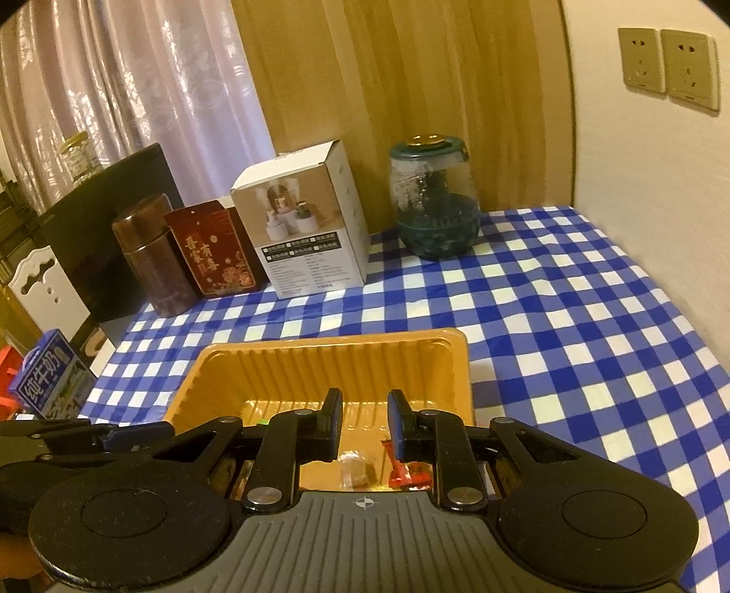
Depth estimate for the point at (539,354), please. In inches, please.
12.5
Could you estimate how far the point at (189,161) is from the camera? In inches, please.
49.5
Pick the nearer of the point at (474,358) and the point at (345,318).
point at (474,358)
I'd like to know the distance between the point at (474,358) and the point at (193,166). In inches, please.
57.4
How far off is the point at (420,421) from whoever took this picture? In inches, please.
3.8
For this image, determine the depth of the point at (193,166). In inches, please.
50.1
